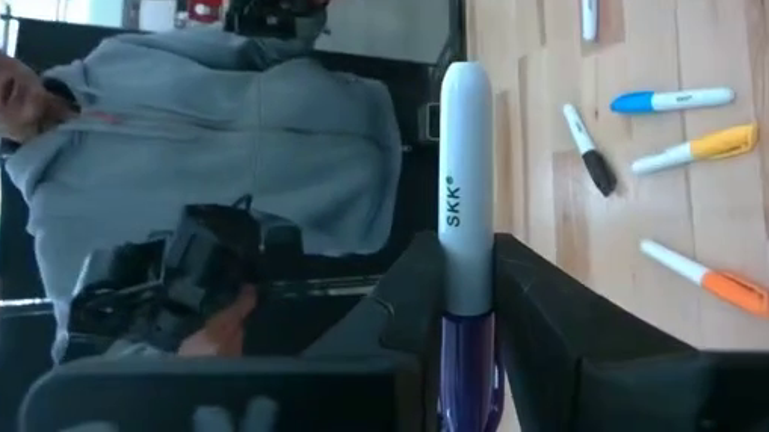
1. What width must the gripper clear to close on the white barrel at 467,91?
The white barrel at 467,91: about 0.010 m.
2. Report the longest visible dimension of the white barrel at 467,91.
Approximately 0.049 m.
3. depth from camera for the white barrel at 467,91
Roughly 0.095 m.
